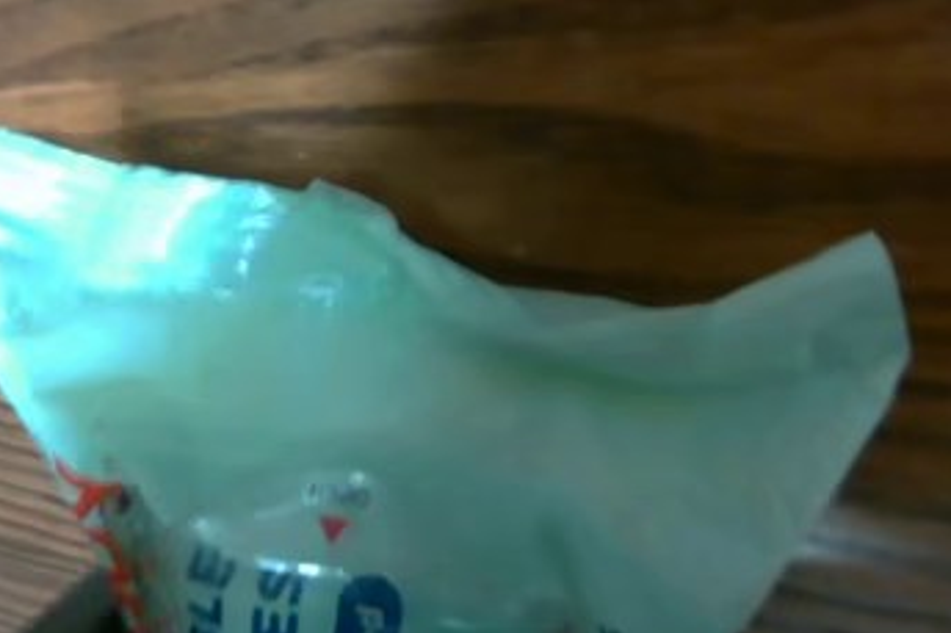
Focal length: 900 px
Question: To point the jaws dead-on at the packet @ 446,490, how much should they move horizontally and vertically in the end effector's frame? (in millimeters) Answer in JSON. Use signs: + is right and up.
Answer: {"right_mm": 6, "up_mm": 18}

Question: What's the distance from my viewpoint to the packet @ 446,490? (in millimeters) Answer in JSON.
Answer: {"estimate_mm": 83}

